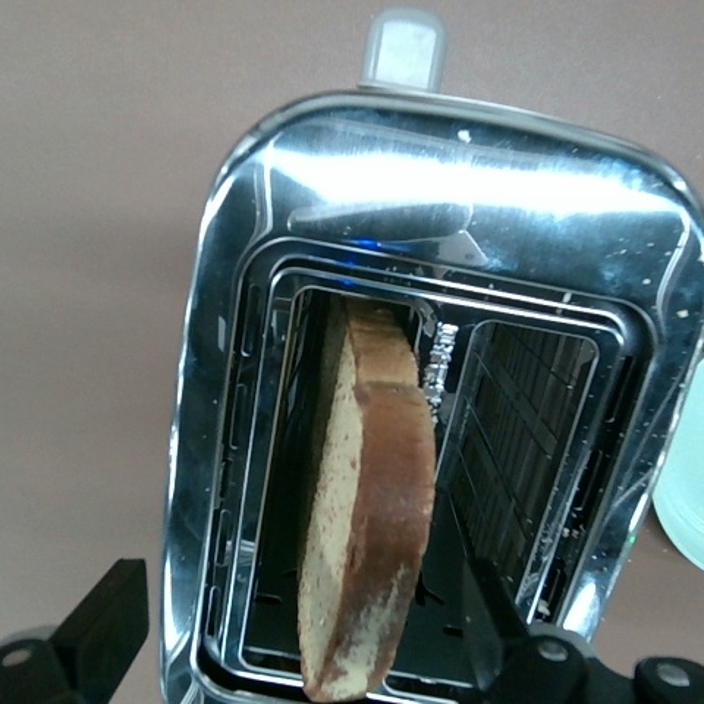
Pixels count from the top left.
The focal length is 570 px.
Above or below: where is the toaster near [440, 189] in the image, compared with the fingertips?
In the image, the toaster near [440, 189] is above the fingertips.
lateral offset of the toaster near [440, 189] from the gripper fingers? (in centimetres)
Something like 3.6cm right.
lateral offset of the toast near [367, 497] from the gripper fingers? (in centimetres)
Something like 1.6cm right.
